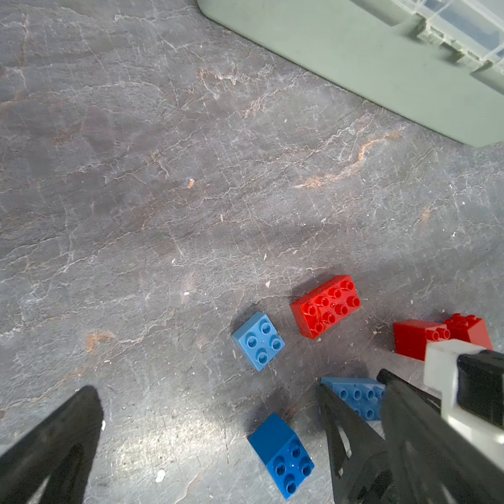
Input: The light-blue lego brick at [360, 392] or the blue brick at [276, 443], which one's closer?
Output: That would be the blue brick.
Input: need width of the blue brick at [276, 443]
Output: Close to 1.3 in.
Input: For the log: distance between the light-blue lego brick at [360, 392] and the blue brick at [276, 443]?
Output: It comes to 3.7 in.
